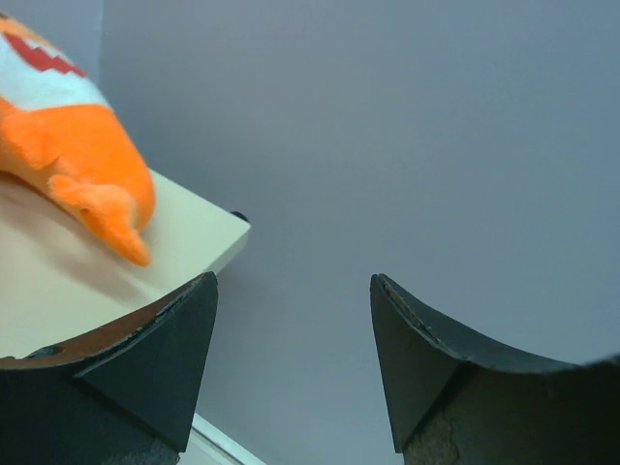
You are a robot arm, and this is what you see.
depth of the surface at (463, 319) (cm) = 36.3
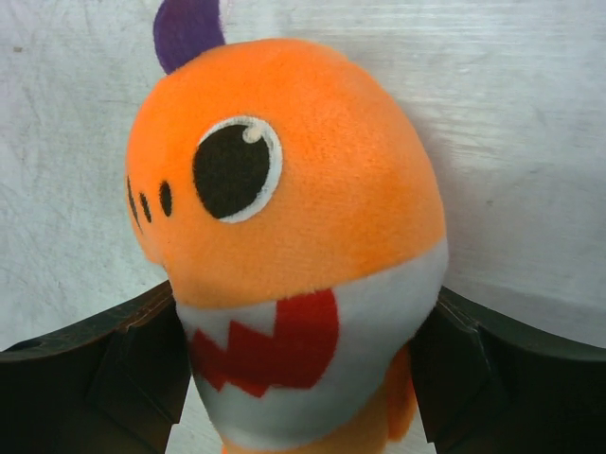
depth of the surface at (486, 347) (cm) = 7.6
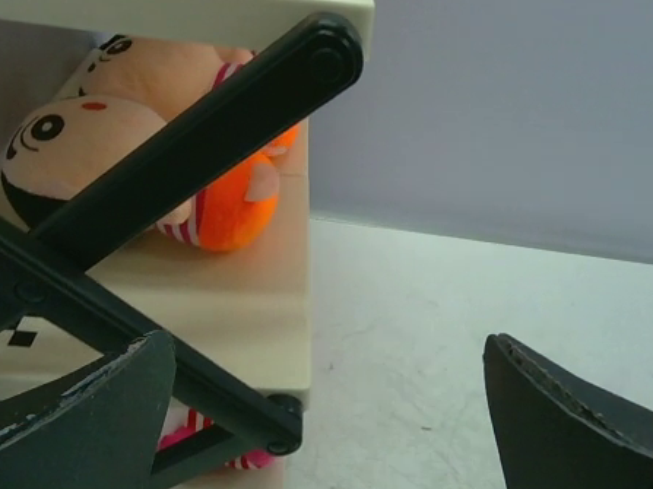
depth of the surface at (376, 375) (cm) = 63.2
